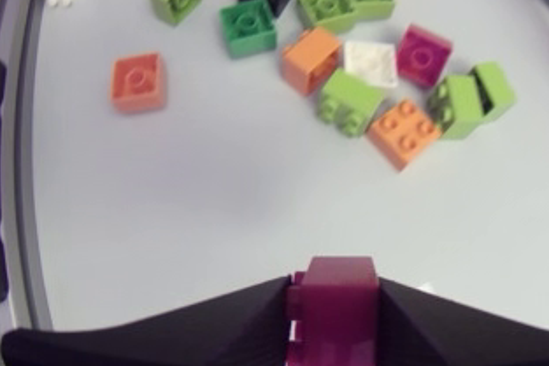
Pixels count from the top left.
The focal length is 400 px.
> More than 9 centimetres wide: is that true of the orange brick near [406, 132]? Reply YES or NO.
NO
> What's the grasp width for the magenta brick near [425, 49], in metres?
0.031 metres or so.
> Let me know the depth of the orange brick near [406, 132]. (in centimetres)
That's 23.1 centimetres.
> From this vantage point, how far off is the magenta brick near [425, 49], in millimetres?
Somewhere near 242 millimetres.
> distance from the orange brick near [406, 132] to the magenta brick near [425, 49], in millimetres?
About 59 millimetres apart.
